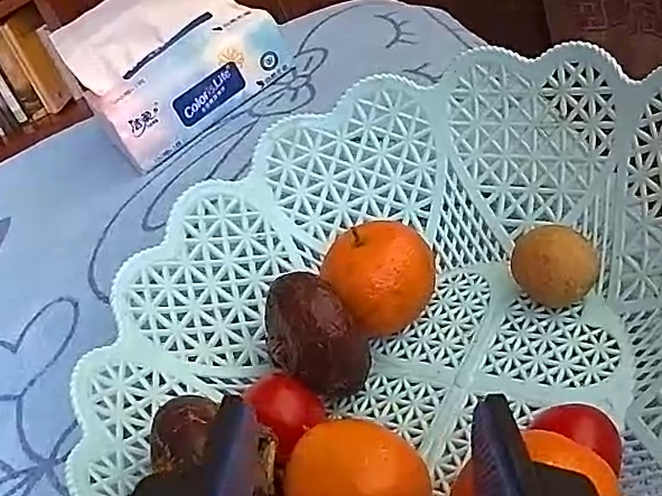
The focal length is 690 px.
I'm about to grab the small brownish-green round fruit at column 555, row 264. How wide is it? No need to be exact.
Approximately 1 inch.

